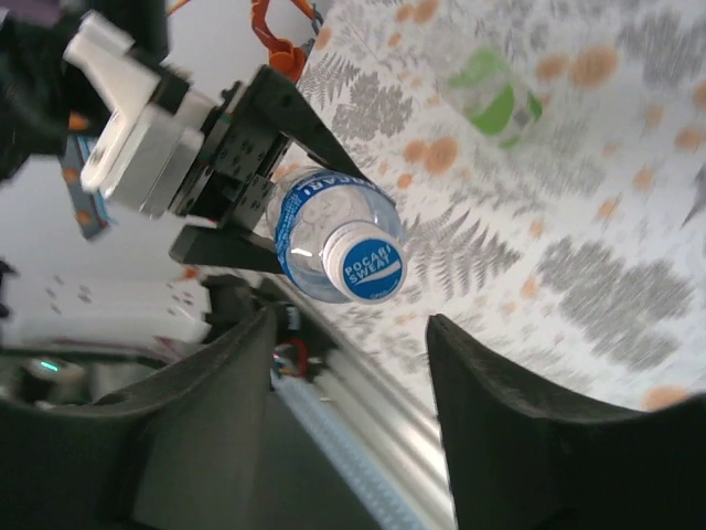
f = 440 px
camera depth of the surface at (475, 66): 353 mm
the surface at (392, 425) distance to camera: 489 mm
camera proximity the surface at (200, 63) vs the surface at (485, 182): The surface at (485, 182)
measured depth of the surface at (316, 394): 580 mm
